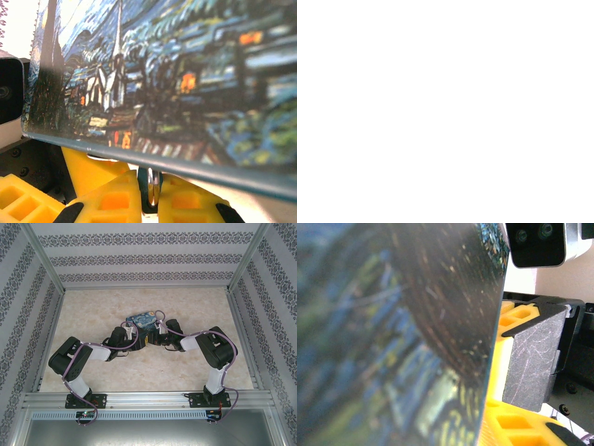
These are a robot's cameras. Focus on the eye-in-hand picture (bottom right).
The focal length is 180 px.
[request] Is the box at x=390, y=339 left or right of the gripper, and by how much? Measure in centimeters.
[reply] 1.2 cm to the left to line up with the box at x=390, y=339.
